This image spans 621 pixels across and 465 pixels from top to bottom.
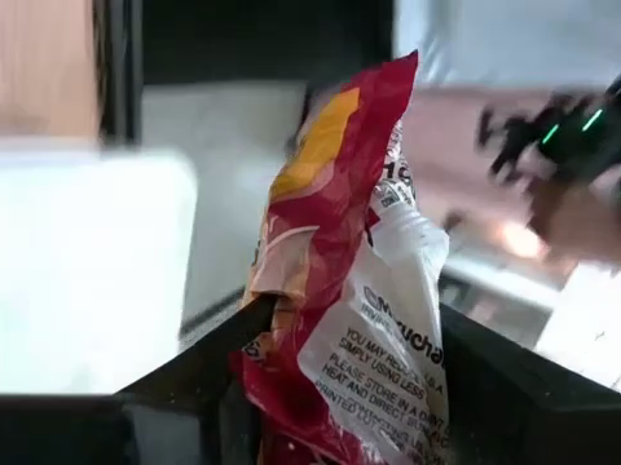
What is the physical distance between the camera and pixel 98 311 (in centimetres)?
30.4

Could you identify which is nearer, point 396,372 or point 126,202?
point 396,372

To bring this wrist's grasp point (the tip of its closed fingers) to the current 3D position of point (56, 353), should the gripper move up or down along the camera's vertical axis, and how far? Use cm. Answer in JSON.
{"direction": "down", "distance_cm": 6.3}

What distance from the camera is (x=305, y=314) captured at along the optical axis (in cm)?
7.8

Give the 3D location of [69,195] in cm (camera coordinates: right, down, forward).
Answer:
(-14.9, -2.3, 25.5)

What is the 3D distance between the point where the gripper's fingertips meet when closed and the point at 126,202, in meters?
0.237

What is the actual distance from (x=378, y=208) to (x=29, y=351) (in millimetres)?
275

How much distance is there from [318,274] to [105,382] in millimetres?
319

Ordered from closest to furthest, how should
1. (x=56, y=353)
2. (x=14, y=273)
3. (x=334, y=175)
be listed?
(x=334, y=175) → (x=14, y=273) → (x=56, y=353)

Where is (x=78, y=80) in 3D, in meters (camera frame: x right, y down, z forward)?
(-0.133, -0.087, 0.237)

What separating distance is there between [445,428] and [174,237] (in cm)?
31.0

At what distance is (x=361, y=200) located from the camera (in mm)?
87

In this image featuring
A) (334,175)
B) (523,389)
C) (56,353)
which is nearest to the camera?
(523,389)

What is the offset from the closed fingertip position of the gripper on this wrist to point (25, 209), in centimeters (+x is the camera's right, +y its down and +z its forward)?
(-17.0, -3.3, 12.3)

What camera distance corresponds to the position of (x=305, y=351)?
0.074 m

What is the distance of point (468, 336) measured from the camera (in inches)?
3.13

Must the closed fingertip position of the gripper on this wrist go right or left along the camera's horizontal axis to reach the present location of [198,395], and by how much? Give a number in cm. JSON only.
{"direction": "left", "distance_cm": 2.4}

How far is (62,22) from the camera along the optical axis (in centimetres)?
21.9

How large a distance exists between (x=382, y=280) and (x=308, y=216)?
0.021 metres

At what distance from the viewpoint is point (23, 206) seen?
23.1 cm

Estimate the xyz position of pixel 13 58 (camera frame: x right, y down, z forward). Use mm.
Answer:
(-147, -86, 204)

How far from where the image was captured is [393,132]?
0.092 metres

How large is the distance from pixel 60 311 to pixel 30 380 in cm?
4.9

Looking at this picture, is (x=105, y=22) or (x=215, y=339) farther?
(x=105, y=22)

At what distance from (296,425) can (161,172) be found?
0.282 meters

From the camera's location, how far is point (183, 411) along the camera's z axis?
1.80 inches

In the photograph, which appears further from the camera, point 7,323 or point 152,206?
point 152,206
